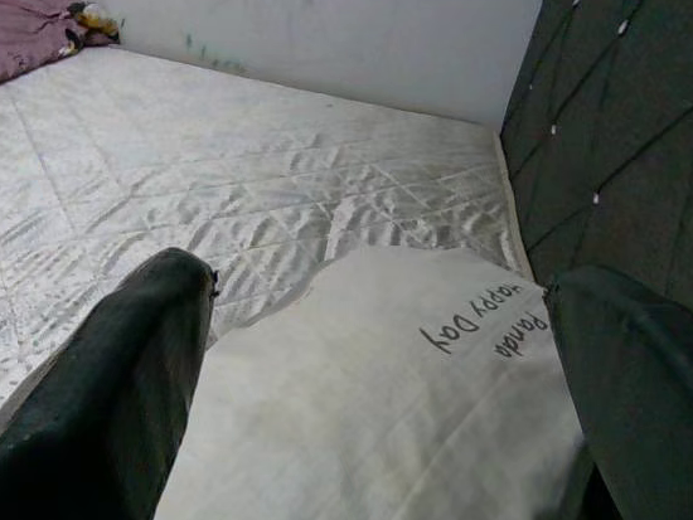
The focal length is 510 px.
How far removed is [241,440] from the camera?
0.319 meters

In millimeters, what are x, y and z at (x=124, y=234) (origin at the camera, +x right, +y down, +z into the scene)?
(-316, -36, 728)

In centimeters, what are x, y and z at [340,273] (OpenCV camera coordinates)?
(-0.6, 1.4, 52.8)

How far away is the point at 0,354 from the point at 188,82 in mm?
876

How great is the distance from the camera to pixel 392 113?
1249 mm

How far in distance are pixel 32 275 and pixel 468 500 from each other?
0.580 meters

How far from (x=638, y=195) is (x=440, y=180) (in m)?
0.501

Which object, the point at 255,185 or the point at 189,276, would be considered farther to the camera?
the point at 255,185

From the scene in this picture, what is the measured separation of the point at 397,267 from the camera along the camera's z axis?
529 mm

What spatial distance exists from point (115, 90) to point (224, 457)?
3.478 feet

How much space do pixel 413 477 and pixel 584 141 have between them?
22.10 inches

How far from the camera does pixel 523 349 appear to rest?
1.414ft

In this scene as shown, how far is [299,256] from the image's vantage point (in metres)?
0.757

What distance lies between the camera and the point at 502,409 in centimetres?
37.1

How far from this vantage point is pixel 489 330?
0.436 meters

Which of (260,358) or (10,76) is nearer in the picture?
(260,358)

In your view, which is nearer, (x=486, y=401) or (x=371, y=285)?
(x=486, y=401)

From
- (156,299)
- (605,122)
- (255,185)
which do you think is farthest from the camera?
(255,185)

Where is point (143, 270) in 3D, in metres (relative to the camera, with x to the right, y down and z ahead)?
(-0.035, 0.002, 0.088)

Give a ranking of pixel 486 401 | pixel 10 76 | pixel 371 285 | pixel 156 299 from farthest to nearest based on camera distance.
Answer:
1. pixel 10 76
2. pixel 371 285
3. pixel 486 401
4. pixel 156 299

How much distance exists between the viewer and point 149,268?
8.8 cm

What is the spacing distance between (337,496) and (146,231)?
0.562 m

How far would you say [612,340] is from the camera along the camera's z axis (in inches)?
3.20
